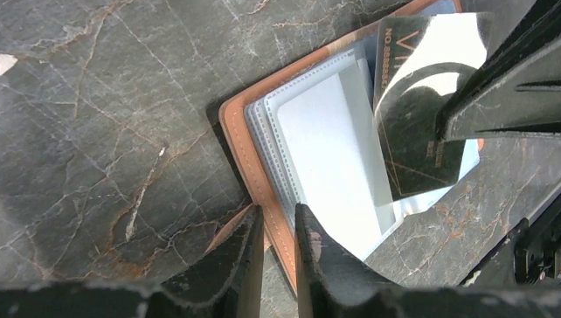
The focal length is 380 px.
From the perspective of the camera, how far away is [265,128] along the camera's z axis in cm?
14.0

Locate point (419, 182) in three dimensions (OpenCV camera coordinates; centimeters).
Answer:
(6.8, 1.2, 18.6)

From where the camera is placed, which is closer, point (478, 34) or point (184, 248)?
point (184, 248)

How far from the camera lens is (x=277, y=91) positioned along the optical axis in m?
0.141

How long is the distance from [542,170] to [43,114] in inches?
14.17

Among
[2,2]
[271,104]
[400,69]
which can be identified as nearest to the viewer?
[2,2]

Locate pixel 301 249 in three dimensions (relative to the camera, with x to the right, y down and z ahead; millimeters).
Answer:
(6, 23, 98)

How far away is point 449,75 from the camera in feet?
0.554

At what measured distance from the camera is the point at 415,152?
180 mm

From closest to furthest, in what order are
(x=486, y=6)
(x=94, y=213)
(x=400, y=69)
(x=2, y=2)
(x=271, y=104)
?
(x=2, y=2) → (x=94, y=213) → (x=271, y=104) → (x=400, y=69) → (x=486, y=6)

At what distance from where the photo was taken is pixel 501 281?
0.991 feet

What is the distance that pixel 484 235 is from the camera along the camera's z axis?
0.274 meters

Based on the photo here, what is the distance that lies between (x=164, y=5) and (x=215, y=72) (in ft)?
0.088

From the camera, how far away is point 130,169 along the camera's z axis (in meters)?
0.123

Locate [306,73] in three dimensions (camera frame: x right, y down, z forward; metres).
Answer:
(0.010, -0.033, 0.149)

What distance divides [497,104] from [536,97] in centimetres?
1.9

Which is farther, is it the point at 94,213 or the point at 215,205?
the point at 215,205

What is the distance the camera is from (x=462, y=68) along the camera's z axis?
0.170m

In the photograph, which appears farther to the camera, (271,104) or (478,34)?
(478,34)

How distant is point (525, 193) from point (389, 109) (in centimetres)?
21.1

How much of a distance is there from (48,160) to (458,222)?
236 millimetres

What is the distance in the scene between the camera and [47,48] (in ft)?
0.347
